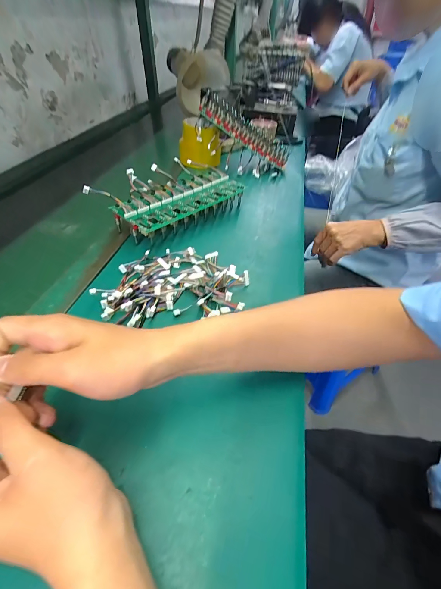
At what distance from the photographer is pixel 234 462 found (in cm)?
25.2

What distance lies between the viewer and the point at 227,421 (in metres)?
0.28

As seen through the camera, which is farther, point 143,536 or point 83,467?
point 143,536

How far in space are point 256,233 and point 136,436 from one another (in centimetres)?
39.3

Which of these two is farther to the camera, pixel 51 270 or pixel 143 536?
pixel 51 270

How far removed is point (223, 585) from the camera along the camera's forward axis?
0.20 meters

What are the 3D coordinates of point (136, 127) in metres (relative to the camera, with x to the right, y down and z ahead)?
(-0.382, -0.757, 1.286)

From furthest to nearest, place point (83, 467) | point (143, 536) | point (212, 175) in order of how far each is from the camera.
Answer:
point (212, 175)
point (143, 536)
point (83, 467)

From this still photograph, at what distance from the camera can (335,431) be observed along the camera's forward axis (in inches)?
17.31

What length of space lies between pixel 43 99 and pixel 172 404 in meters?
1.01

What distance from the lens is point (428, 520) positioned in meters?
0.28

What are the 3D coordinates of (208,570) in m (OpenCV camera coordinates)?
(-0.009, 0.196, 0.201)

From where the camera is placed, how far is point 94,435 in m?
0.25

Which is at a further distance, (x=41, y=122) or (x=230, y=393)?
(x=41, y=122)

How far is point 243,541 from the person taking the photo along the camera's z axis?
21.4 cm

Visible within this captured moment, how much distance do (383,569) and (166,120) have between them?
173.7 cm

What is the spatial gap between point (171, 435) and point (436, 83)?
705mm

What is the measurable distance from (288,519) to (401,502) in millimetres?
167

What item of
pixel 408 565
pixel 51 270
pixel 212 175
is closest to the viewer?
pixel 408 565

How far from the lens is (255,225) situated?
1.807 ft

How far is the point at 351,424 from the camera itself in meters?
0.85

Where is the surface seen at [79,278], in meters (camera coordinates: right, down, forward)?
(-0.209, -0.023, 0.420)

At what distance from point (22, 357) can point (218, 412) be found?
0.585ft
